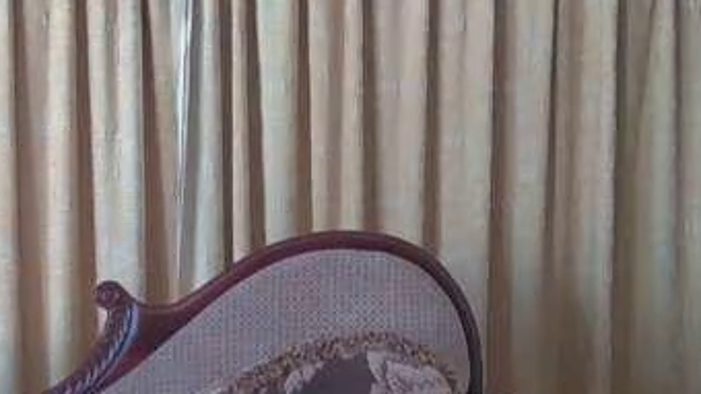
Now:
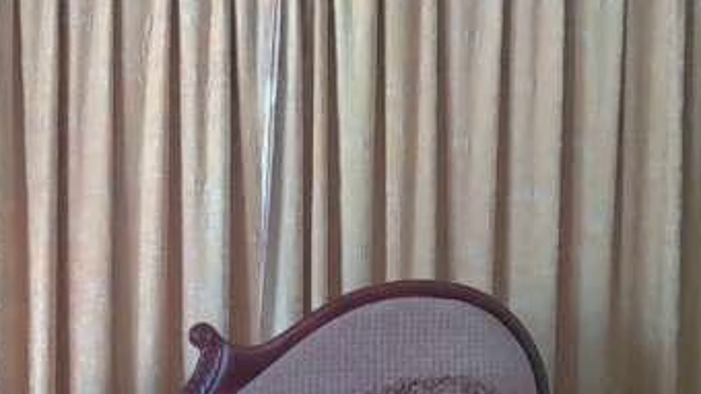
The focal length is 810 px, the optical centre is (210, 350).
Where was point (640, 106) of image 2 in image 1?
[573, 47]
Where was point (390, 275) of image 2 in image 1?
[315, 228]
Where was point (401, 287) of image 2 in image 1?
[323, 239]
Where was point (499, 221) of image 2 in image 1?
[429, 170]
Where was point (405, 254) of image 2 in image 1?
[331, 206]
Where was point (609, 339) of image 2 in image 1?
[542, 293]
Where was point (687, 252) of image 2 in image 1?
[620, 201]
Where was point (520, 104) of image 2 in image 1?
[450, 45]
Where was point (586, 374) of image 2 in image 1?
[519, 330]
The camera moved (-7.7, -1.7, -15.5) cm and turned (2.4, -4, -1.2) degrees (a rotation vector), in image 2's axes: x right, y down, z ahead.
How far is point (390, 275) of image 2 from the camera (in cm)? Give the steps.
Match in image 1: (315, 228)
Lens distortion: small
Without the rotation = (315, 228) rotated by (-2.4, 4, 1.2) degrees = (375, 264)
Shift in x = 375 - 390 = -15 px
Pixels from centre = 375 - 210 = 165 px
Depth = (focal length × move right - pixels from centre × move ahead) / shift = (810 × (-7.7) - 165 × (-15.5)) / (-15) = (-6237 - (-2557.5)) / (-15) = -3679.5 / (-15) = 245.3 cm
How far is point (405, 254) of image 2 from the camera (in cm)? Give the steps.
Match in image 1: (331, 206)
Lens distortion: small
Without the rotation = (331, 206) rotated by (-2.4, 4, 1.2) degrees = (391, 242)
Shift in x = 391 - 405 = -14 px
Pixels from centre = 391 - 210 = 181 px
Depth = (focal length × move right - pixels from centre × move ahead) / shift = (810 × (-7.7) - 181 × (-15.5)) / (-14) = (-6237 - (-2805.5)) / (-14) = -3431.5 / (-14) = 245.1 cm
